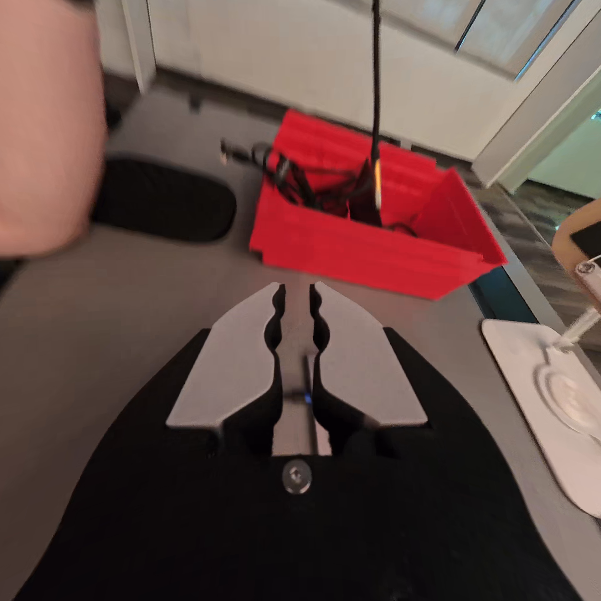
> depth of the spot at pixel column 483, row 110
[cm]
253.2
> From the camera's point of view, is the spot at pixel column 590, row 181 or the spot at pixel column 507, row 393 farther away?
spot at pixel column 590, row 181
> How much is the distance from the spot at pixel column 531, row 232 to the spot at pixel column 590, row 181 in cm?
198.6
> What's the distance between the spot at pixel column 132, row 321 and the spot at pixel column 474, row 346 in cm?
42.0
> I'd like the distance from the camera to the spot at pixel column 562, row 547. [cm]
23.5
